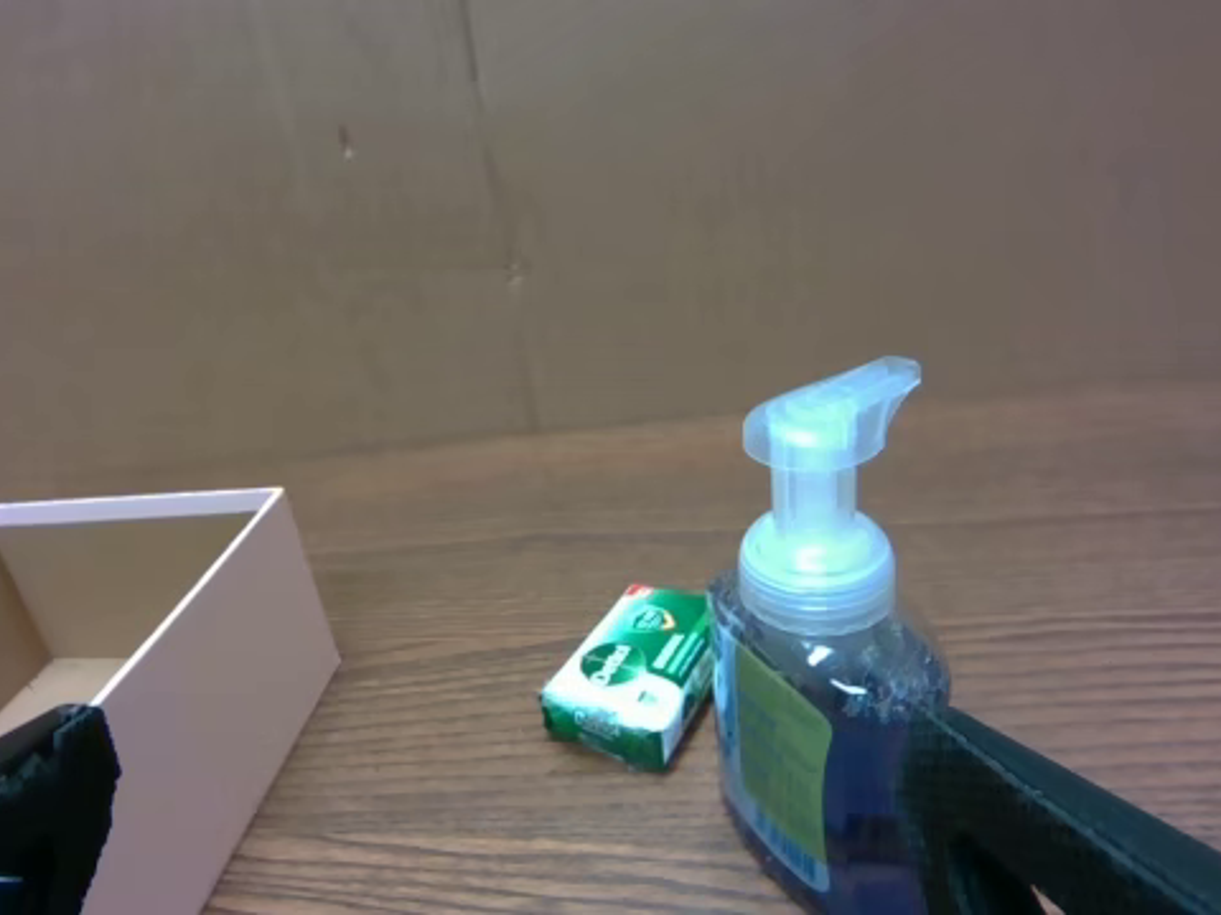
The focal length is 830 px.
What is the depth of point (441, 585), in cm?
47.6
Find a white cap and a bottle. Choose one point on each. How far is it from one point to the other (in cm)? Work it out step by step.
White cap: pixel (815, 555), depth ≈ 22.1 cm
Bottle: pixel (833, 669), depth ≈ 22.0 cm
Offset across the image ≈ 3.1 cm
Depth offset = 22.1 - 22.0 = 0.1 cm
Total distance = √(offset across the image² + depth offset²) = √(3.1² + 0.1²) = 3.1 cm
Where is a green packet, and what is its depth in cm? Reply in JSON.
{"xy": [629, 690], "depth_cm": 33.2}
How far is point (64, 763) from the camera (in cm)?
8.6
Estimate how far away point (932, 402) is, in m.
0.576
